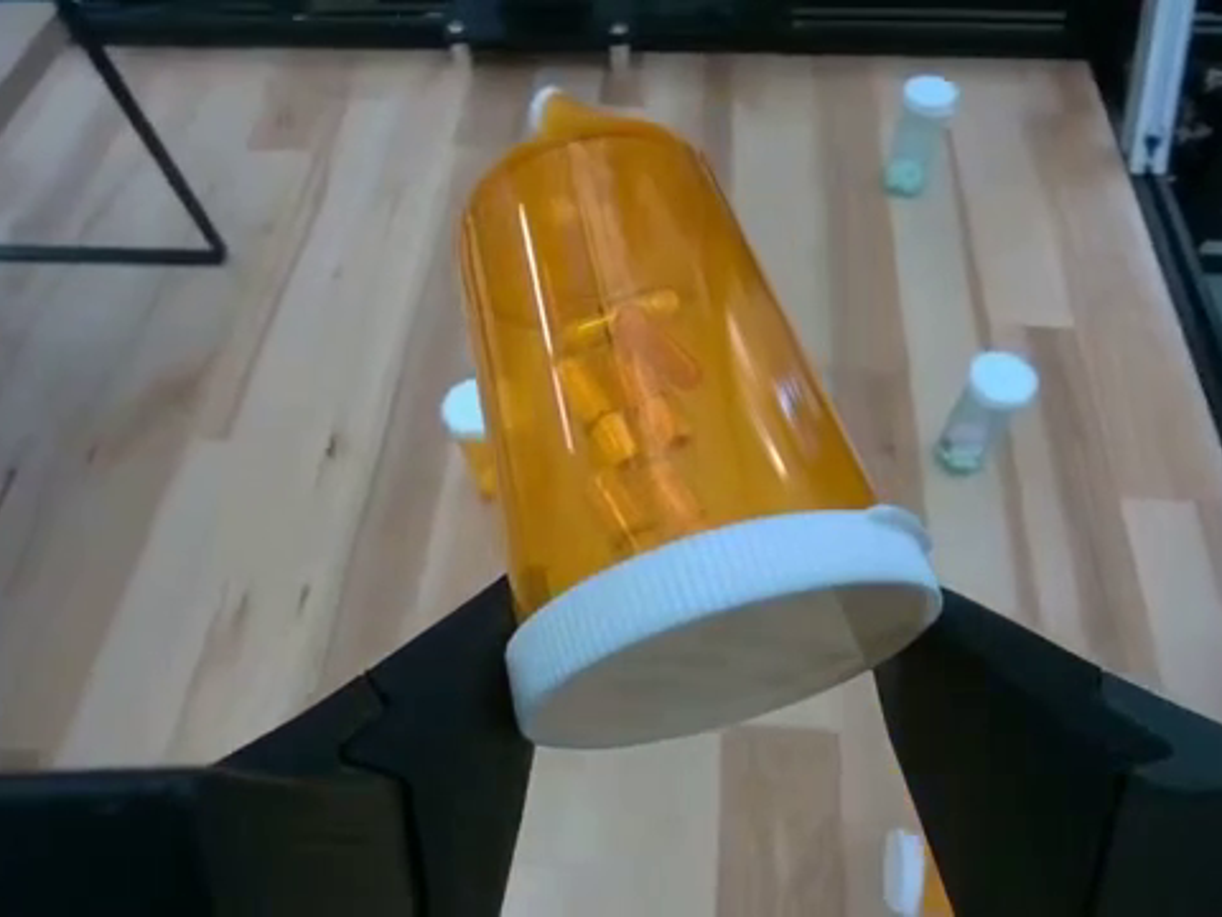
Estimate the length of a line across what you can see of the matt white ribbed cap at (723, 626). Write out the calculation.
Physical size ≈ 4.3 cm
Edge pixels: (513, 691), (929, 563)
Size in the image = √((929 − 513)² + (691 − 563)²) = 435 px
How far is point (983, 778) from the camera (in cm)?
7.7
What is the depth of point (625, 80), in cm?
54.8
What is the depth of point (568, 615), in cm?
7.7
